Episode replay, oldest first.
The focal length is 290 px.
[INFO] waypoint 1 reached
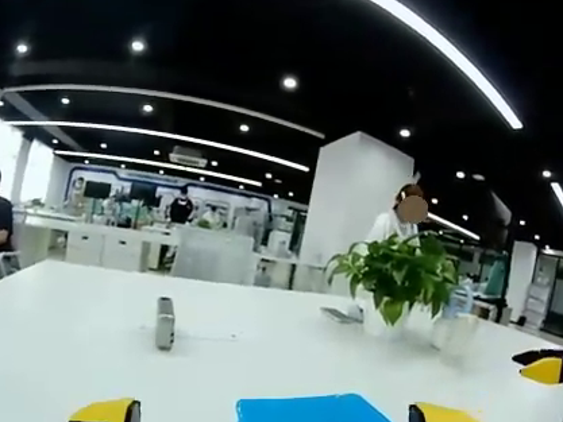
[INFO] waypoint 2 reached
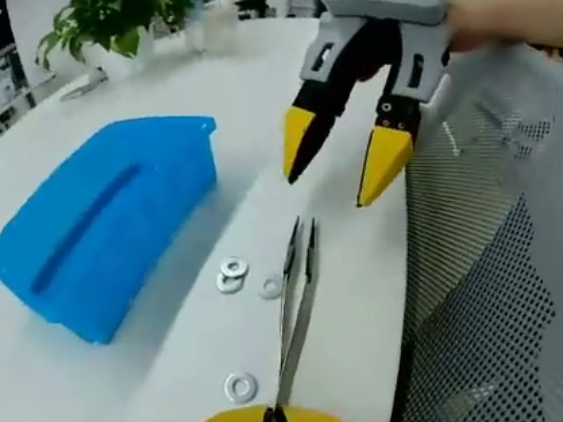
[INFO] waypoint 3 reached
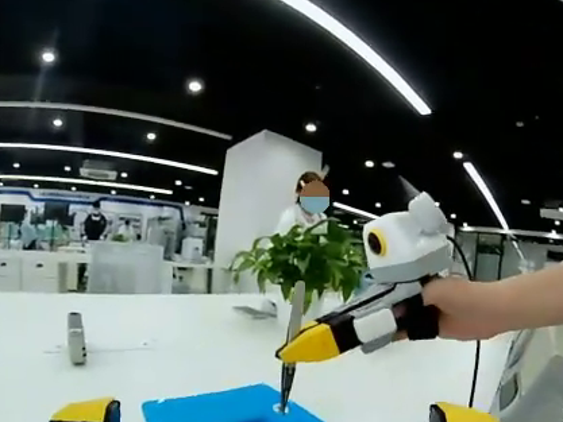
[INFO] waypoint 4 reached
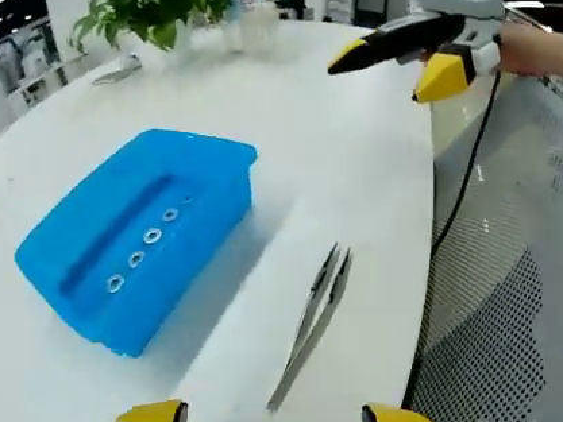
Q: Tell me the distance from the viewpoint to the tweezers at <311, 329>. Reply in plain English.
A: I'd say 0.16 m.
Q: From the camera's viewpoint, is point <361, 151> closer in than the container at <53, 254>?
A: no
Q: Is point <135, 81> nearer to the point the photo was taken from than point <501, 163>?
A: no
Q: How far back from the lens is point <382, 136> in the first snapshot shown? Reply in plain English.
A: Roughly 3.52 m.
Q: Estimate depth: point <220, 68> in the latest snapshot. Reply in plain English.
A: Depth: 0.56 m.
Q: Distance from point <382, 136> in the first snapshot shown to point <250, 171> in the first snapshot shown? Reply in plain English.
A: The distance is about 2.63 m.
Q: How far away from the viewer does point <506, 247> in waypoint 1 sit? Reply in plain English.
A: 1.61 m.
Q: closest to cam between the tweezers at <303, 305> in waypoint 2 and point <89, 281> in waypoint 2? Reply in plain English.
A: Point <89, 281> in waypoint 2, I think.
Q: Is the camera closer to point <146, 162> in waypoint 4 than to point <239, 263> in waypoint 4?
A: no
